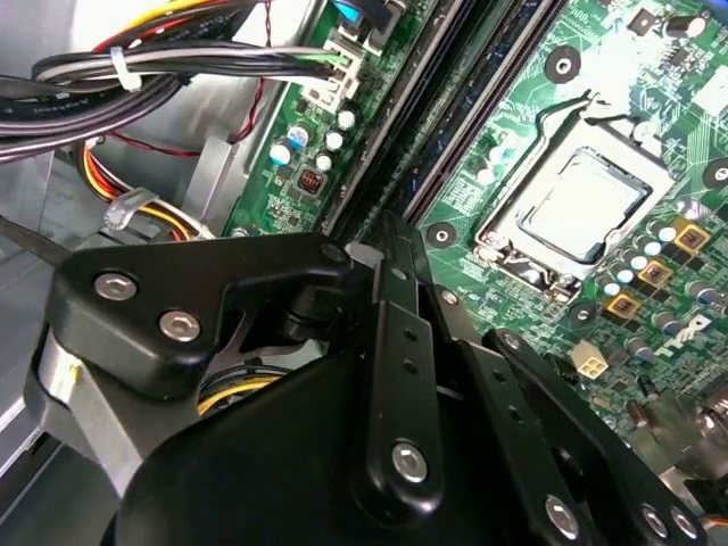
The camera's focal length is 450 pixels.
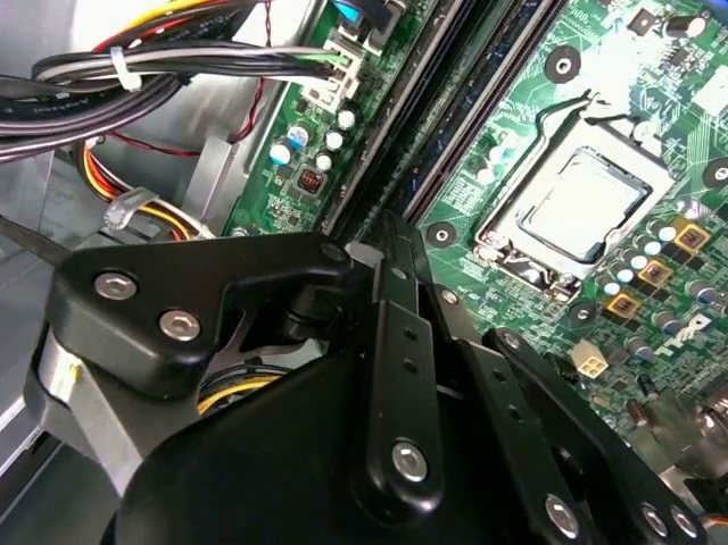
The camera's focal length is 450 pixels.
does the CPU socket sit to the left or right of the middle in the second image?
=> right
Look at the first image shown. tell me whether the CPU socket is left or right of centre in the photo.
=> right
